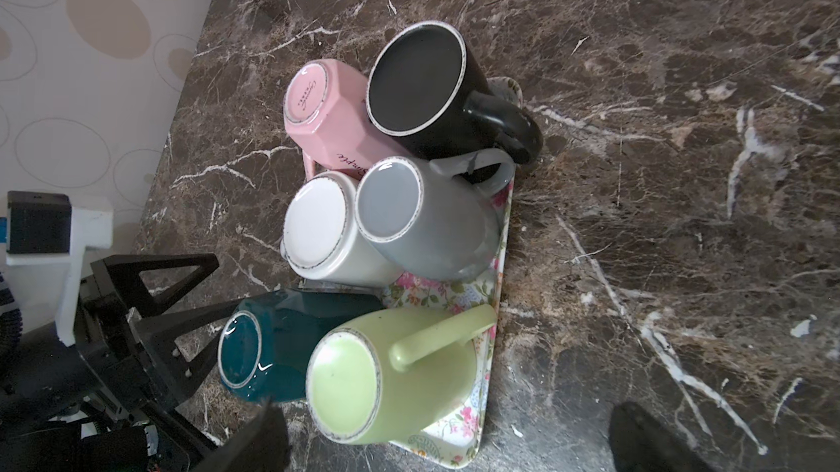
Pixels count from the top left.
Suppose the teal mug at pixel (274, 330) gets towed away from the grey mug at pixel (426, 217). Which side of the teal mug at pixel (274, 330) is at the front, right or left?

left

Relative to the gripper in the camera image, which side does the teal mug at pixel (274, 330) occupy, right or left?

left

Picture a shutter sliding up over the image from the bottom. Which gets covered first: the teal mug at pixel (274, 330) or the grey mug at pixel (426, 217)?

the teal mug

